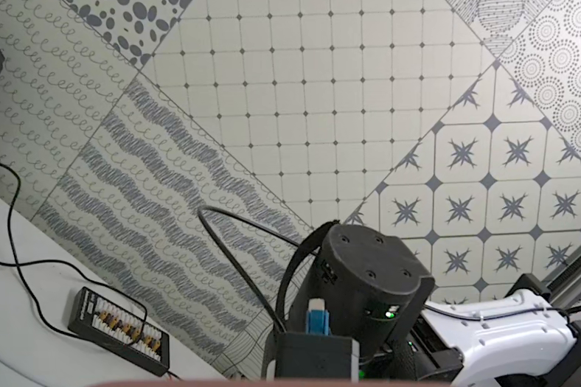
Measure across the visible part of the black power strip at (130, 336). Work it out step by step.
Real size ≈ 14.2 cm
Endpoints: (74, 306), (169, 358)
Apparent size = √((169 − 74)² + (358 − 306)²) = 108 px
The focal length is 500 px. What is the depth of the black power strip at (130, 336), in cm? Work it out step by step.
Depth = focal length × real size ÷ apparent size = 500 × 14.2 ÷ 108 = 65.7 cm
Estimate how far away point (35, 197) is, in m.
0.745
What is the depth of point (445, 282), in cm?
80.4
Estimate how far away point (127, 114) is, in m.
0.710
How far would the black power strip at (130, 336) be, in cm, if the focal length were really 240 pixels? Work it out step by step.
Depth = focal length × real size ÷ apparent size = 240 × 14.2 ÷ 108 = 31.6 cm
